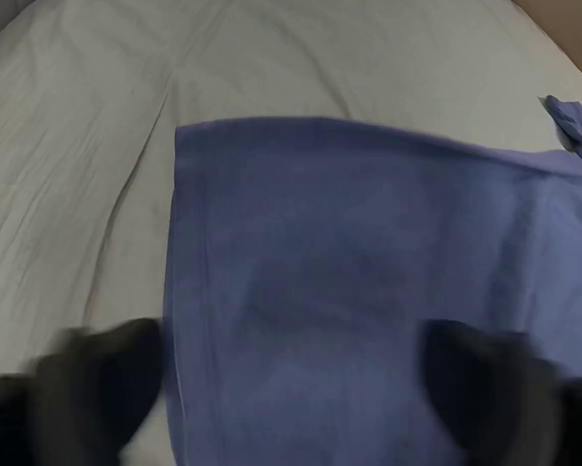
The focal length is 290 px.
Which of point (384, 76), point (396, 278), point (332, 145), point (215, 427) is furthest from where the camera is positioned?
point (384, 76)

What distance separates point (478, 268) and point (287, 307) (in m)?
0.129

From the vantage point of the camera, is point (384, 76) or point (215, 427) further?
point (384, 76)

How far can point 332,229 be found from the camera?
0.544ft

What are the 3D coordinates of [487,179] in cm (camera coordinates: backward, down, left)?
(-19.6, -3.9, -16.1)

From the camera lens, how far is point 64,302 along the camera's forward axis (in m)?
0.139

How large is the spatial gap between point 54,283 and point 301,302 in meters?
0.156

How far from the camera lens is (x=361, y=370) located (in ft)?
0.468

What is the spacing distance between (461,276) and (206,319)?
0.156 m

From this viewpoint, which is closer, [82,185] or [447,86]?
[82,185]

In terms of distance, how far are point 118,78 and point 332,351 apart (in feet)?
0.936

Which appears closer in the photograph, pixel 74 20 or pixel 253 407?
pixel 253 407

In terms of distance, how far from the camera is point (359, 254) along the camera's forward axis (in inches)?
6.44

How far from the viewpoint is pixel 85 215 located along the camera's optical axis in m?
0.162

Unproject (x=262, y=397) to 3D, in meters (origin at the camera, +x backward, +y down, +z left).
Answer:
(-0.134, 0.085, 0.015)

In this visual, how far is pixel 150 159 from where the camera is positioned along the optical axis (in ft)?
0.597

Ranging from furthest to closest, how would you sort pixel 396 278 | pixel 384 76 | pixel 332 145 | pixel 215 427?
pixel 384 76 → pixel 332 145 → pixel 396 278 → pixel 215 427

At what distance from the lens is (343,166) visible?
0.603 feet

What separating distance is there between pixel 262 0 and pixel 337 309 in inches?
14.76

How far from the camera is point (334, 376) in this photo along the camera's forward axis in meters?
0.141

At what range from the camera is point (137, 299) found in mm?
147

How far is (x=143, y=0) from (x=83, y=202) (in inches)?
13.34

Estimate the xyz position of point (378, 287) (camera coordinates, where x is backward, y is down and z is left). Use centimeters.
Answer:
(-15.9, 3.2, -5.0)
